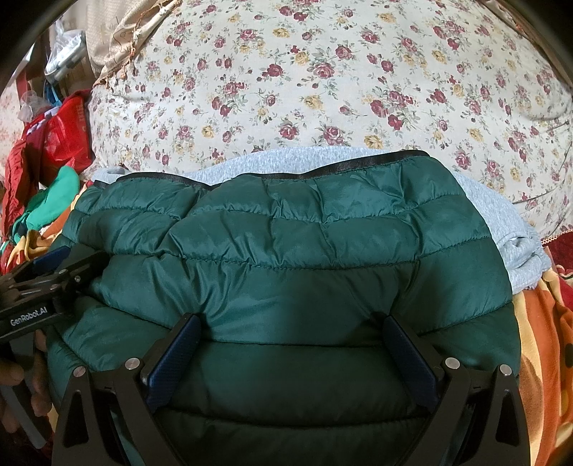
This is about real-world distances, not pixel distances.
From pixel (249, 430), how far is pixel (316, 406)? 2.9 cm.
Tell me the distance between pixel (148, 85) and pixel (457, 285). 60.3 cm.
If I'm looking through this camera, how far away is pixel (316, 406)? 7.6 cm.
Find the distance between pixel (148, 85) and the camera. 31.3 cm.
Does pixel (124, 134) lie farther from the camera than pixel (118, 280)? Yes.
